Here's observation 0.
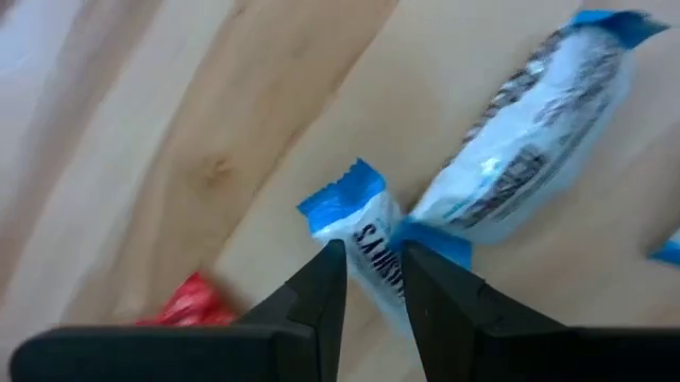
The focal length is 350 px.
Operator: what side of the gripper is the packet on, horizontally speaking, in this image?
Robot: right
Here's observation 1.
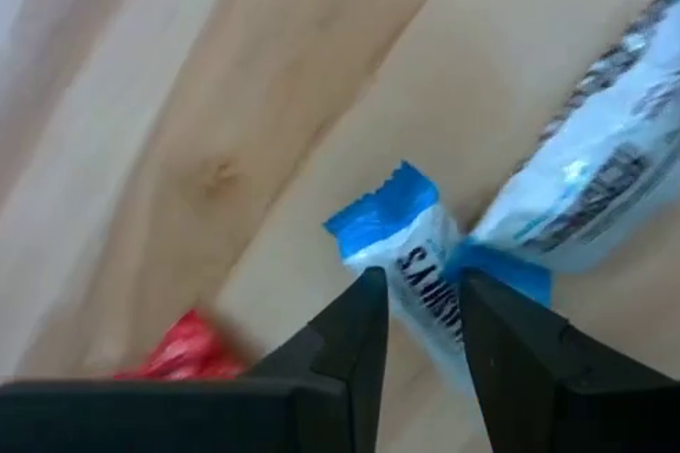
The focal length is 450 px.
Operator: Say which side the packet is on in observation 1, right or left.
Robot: right
